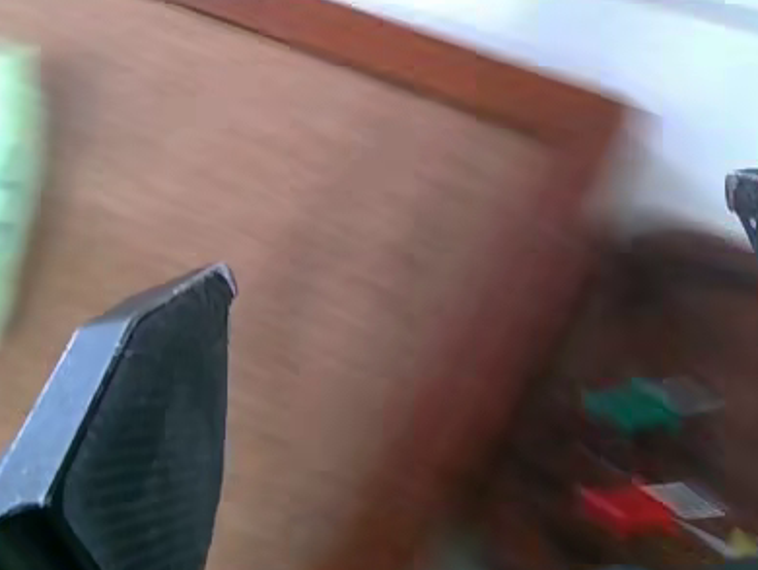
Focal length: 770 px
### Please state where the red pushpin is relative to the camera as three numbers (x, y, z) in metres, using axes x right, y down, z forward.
(0.041, 0.054, 0.141)

